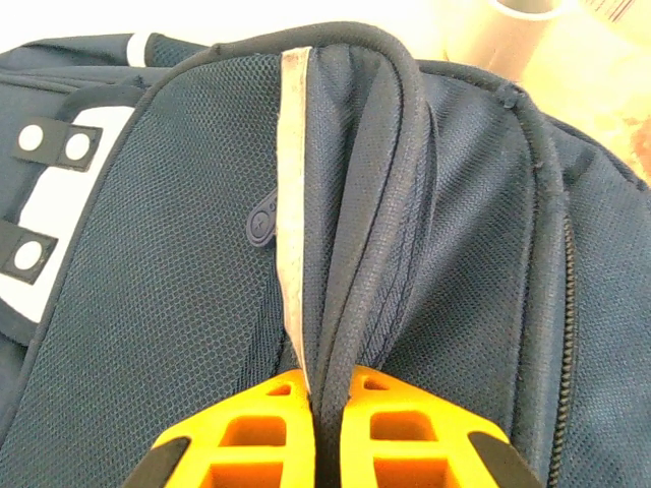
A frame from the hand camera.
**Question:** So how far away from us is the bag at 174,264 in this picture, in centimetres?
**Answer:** 11.7 centimetres

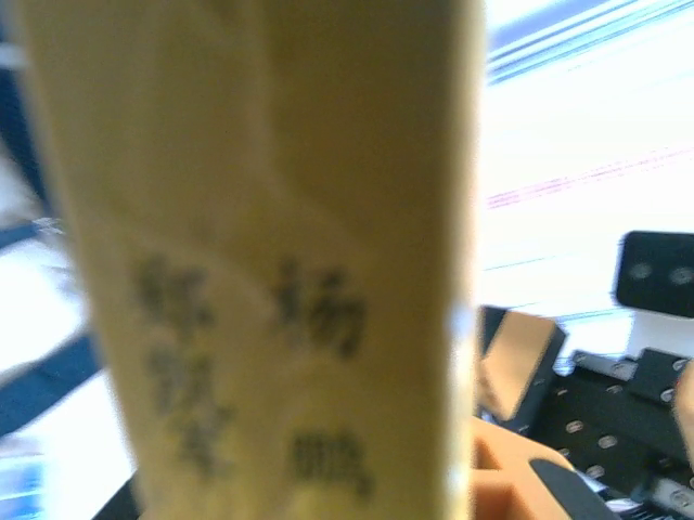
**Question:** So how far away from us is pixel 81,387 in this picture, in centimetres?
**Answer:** 23.3 centimetres

